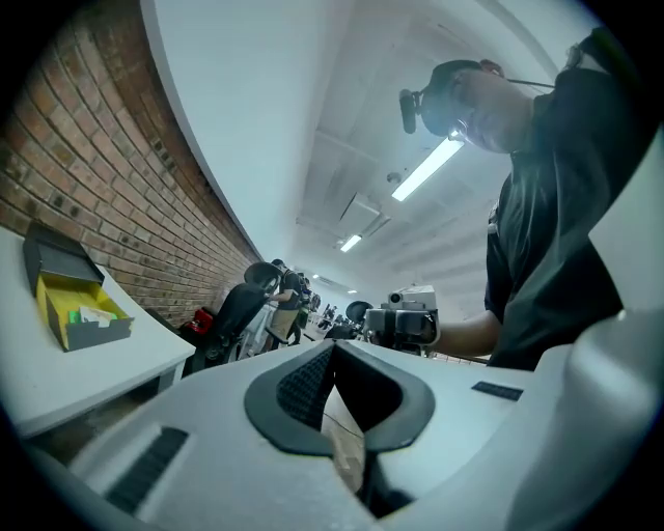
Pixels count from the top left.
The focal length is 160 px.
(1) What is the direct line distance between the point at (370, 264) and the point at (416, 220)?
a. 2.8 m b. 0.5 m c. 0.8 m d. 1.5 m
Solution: a
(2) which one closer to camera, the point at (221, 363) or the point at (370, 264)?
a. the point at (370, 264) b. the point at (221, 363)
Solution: b
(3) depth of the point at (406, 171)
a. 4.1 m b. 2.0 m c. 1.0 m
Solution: b
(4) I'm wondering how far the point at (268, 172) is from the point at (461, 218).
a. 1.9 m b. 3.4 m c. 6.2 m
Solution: b
